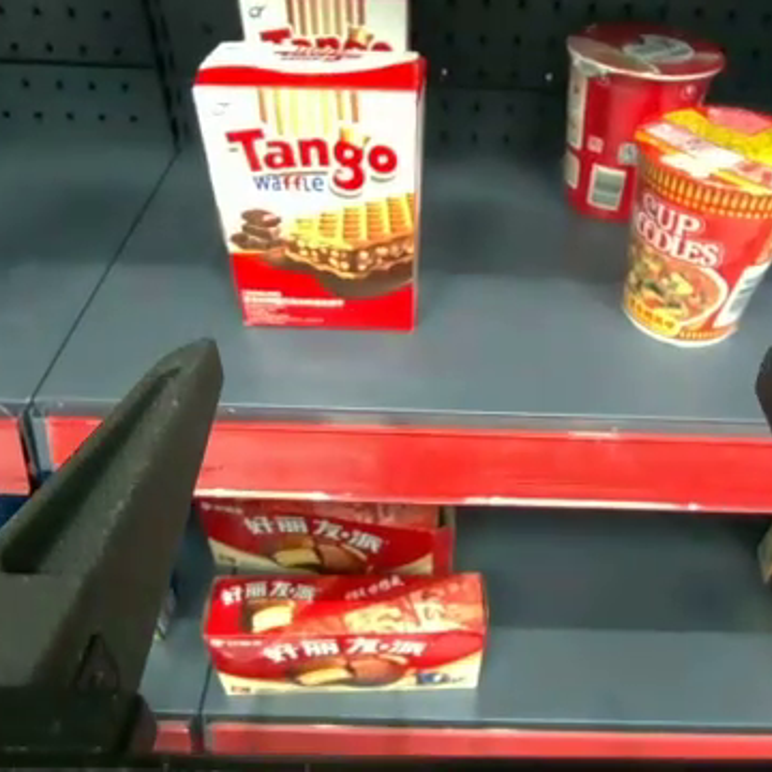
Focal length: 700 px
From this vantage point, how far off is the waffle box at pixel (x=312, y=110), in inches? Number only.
12.5
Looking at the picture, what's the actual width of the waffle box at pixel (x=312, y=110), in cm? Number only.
10.0
